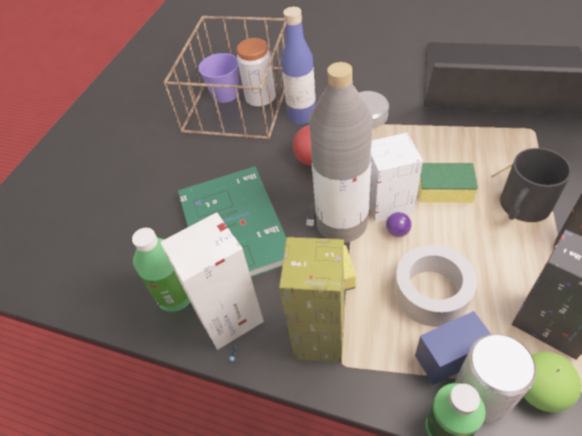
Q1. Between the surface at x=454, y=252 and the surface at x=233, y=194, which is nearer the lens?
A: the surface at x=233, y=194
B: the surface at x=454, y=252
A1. B

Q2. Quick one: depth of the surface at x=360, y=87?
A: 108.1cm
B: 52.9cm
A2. A

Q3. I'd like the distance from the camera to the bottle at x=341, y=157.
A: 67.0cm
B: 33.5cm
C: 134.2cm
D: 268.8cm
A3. A

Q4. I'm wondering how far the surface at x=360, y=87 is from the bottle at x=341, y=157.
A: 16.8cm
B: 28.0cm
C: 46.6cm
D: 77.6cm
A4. C

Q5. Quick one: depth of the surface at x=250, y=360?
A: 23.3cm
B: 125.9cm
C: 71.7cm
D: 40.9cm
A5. C

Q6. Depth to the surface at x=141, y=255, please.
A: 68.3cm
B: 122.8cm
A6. A

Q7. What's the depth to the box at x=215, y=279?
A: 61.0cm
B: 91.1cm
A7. A

